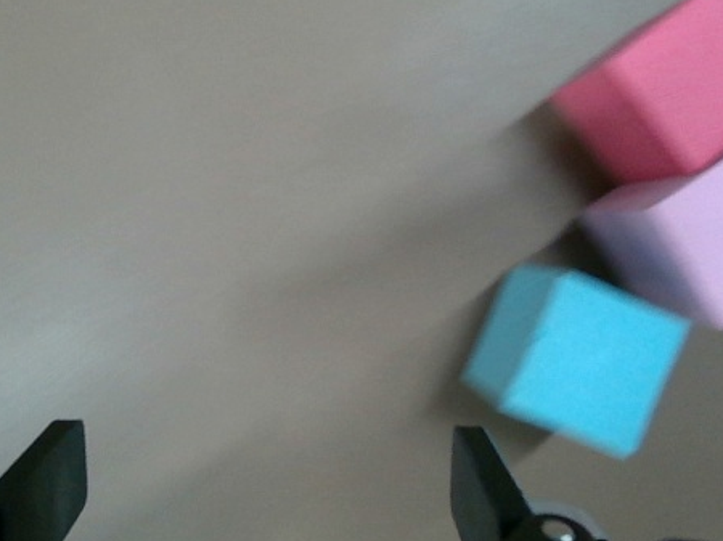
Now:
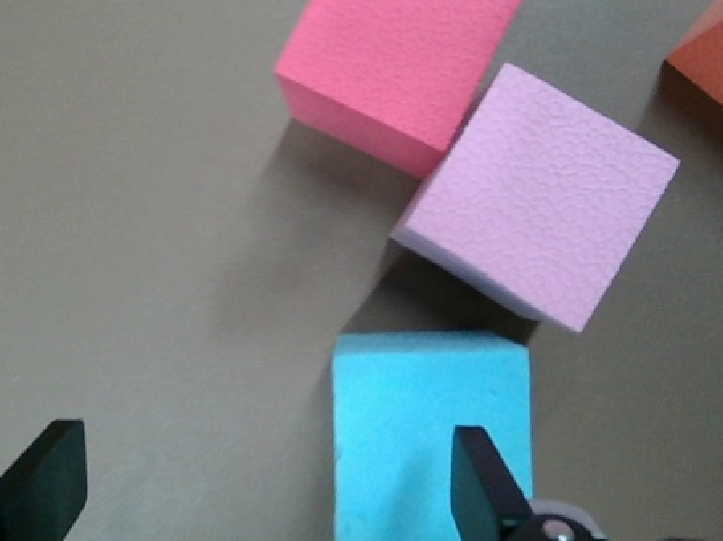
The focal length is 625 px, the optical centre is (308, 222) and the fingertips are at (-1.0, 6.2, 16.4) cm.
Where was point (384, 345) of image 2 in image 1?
[592, 285]
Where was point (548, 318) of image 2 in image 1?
[706, 311]
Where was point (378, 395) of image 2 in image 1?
[578, 313]
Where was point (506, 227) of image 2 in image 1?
[716, 239]
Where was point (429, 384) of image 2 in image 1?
[614, 320]
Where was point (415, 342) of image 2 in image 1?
[612, 292]
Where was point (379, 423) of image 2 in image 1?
[575, 330]
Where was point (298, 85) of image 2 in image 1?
[609, 79]
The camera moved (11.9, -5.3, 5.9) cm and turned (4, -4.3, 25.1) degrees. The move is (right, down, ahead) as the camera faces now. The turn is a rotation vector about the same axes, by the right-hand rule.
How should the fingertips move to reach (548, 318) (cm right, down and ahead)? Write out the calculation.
Match in image 1: (706, 311)
Lens distortion: small
Without the rotation = (706, 311) rotated by (-4, 4.3, -25.1) degrees = (785, 162)
Parallax in x = 785 - 548 = 237 px
Pixels from centre = 785 - 308 = 477 px
Depth = (focal length * move right - pixels from centre * move ahead) / parallax = (625 * 11.9 - 477 * 5.9) / 237 = (7437.5 - 2814.3) / 237 = 4623.2 / 237 = 19.5 cm
Right of the camera = (x - centre x) * depth / focal length = (548 - 308) * 19.5 / 625 = 7.5 cm
Down from the camera = (y - centre y) * depth / focal length = (318 - 222) * 19.5 / 625 = 3.0 cm
Offset = (right, down, depth) - fingertips = (7.5, 3.0, 19.5) - (-1.0, 6.2, 16.4) = (8.5, -3.2, 3.1) cm
Between the fingers? no
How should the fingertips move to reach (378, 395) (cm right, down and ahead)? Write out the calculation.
Match in image 1: (578, 313)
Lens distortion: small
Without the rotation = (578, 313) rotated by (-4, 4.3, -25.1) degrees = (660, 221)
Parallax in x = 660 - 378 = 282 px
Pixels from centre = 660 - 308 = 352 px
Depth = (focal length * move right - pixels from centre * move ahead) / parallax = (625 * 11.9 - 352 * 5.9) / 282 = (7437.5 - 2076.8) / 282 = 5360.7 / 282 = 19.0 cm
Right of the camera = (x - centre x) * depth / focal length = (378 - 308) * 19.0 / 625 = 2.1 cm
Down from the camera = (y - centre y) * depth / focal length = (395 - 222) * 19.0 / 625 = 5.3 cm
Offset = (right, down, depth) - fingertips = (2.1, 5.3, 19.0) - (-1.0, 6.2, 16.4) = (3.1, -0.9, 2.6) cm
Between the fingers? no
